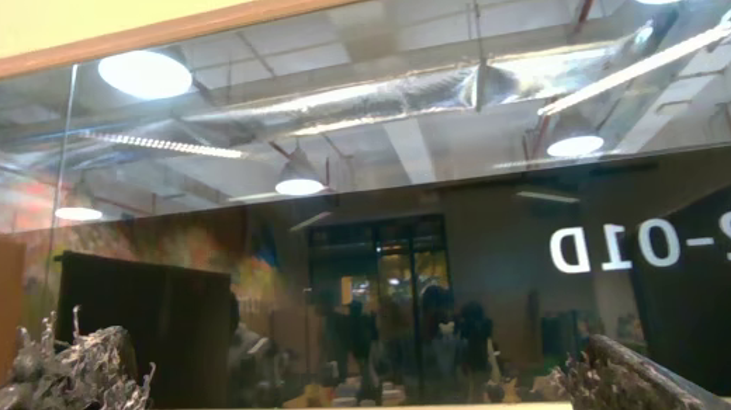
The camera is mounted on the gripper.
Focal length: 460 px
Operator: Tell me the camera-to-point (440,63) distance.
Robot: 1.055 m.
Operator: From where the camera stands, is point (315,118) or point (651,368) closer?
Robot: Point (651,368).
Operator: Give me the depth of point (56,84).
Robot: 1.311 m.
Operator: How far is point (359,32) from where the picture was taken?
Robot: 1.129 m.
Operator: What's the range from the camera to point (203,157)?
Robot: 1.141 m.
